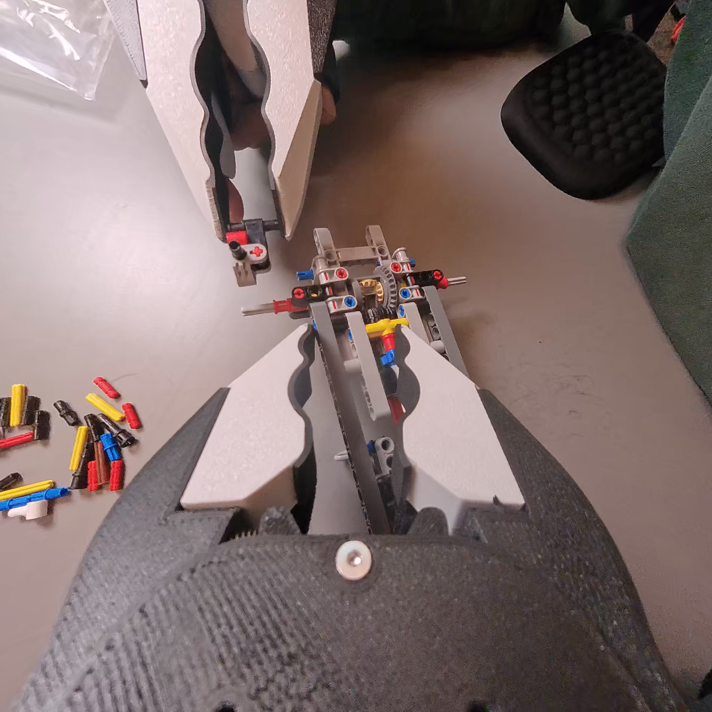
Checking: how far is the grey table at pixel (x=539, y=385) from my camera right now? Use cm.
20.7
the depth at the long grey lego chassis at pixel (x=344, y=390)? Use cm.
13.9
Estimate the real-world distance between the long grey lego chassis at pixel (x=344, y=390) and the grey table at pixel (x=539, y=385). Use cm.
14.9
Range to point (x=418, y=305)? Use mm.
167
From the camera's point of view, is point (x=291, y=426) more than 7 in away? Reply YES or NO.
NO
